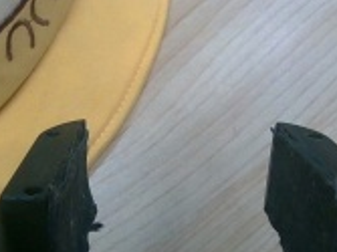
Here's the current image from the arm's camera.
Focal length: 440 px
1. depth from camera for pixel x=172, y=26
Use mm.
About 199 mm
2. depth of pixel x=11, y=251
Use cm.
About 7.2 cm
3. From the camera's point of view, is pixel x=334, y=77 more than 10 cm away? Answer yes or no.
Yes
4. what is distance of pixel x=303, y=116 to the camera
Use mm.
About 177 mm
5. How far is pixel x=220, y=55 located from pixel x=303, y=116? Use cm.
About 4.3 cm
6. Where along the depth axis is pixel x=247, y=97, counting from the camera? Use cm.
About 18.1 cm
